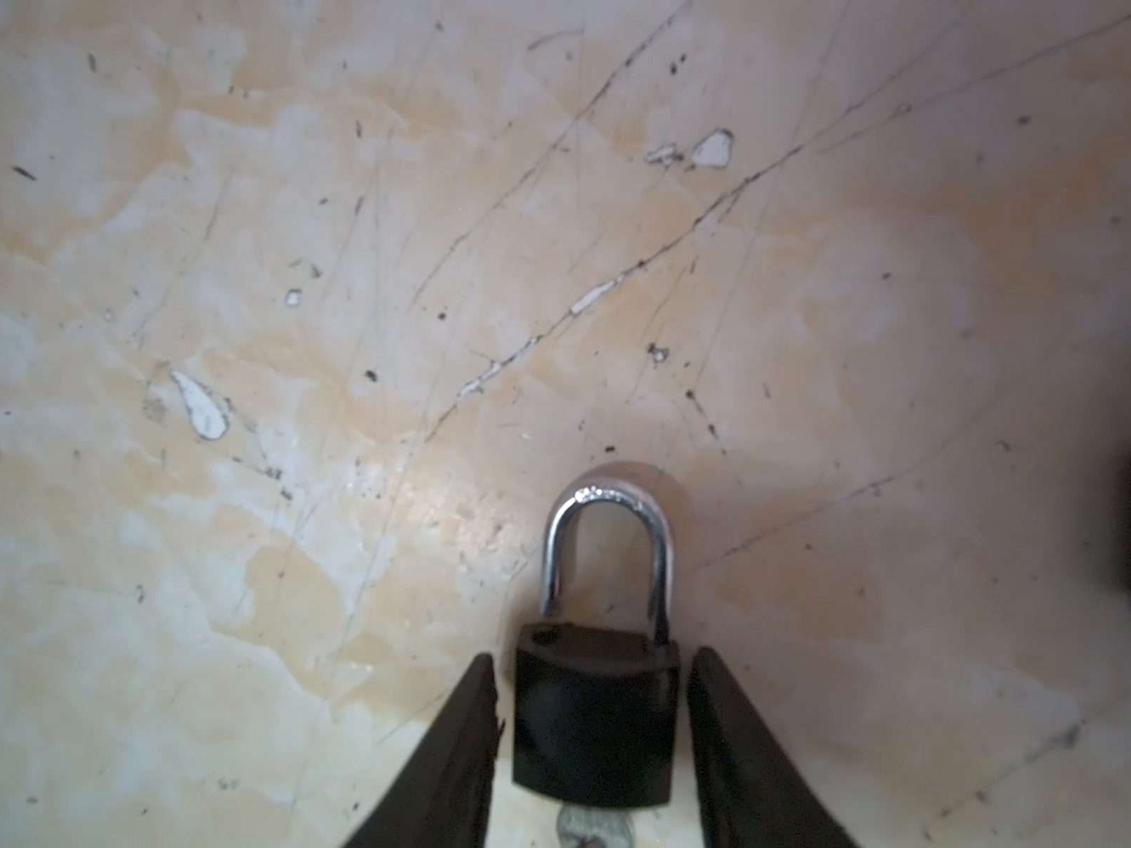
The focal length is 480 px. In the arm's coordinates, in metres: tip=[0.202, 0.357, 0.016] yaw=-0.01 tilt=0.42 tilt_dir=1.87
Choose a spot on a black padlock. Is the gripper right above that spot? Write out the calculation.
Black padlock: pixel (596, 681)
Where the gripper would land: (584, 686)
Error right in the picture ≈ 0.003 m
Error up in the picture ≈ 0.005 m
Picture right, in the arm's axes = (cos(yaw), sin(yaw)) = (cos(-0.01), sin(-0.01)) = (1.000, -0.010)
Picture up, in the arm's axes = (-sin(yaw), cos(yaw)) = (0.010, 1.000)
Move = error right × picture right + error up × picture up = 0.003 × (1.000, -0.010) + 0.005 × (0.010, 1.000) = (0.003, 0.005) m
Goal = tip + move = (0.202, 0.357) + (0.003, 0.005) = (0.205, 0.362) m
Distance to move = √(0.003² + 0.005²) = 0.006 m
Lined up (within 0.02 m)? 0.006 < 0.02, so yes
